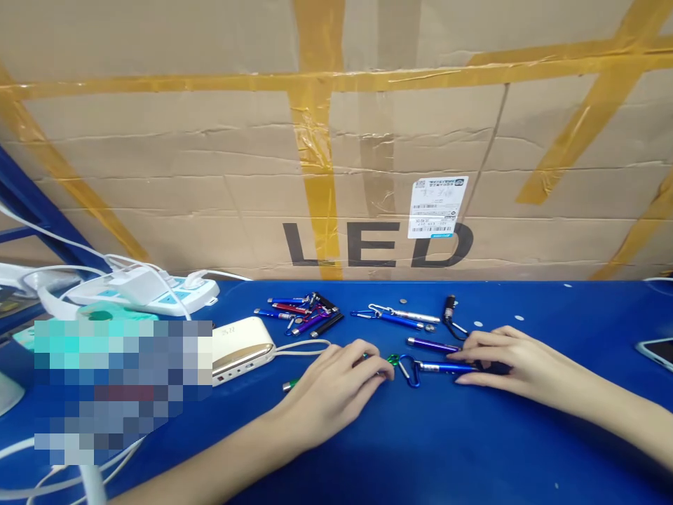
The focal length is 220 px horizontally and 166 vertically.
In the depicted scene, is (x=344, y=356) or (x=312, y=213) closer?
(x=344, y=356)

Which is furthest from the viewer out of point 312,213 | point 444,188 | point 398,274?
point 398,274

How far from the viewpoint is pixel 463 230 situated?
0.359 m

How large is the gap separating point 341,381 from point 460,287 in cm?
32.1

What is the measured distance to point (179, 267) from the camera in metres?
0.467

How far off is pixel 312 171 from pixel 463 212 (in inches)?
9.67

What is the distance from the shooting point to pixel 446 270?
0.418 m

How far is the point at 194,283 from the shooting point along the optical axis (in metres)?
0.414

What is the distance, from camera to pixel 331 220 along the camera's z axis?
0.377 m

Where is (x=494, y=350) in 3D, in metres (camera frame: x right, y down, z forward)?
(0.159, 0.131, 0.212)

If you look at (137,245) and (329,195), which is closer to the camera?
(329,195)

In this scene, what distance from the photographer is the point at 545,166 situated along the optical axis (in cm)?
28.0

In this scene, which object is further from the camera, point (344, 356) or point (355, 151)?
point (355, 151)

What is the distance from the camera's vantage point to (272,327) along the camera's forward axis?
0.336 m

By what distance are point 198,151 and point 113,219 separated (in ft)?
0.800

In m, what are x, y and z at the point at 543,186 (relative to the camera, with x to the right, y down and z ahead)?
(0.296, -0.125, 0.297)

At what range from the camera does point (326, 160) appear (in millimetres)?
307

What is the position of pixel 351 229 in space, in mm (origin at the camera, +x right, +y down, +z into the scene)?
(27, -54, 383)

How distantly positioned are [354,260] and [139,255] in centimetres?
42.0

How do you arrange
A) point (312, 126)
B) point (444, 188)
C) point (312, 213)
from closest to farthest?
1. point (312, 126)
2. point (444, 188)
3. point (312, 213)

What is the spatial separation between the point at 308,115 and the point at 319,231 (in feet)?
0.693

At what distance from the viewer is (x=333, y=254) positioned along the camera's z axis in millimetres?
420

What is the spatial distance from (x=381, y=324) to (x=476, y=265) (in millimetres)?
241
